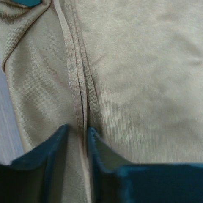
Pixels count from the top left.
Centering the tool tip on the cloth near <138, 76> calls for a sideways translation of 5.3 centimetres to the right.
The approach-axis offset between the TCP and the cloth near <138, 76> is 2.9 centimetres.
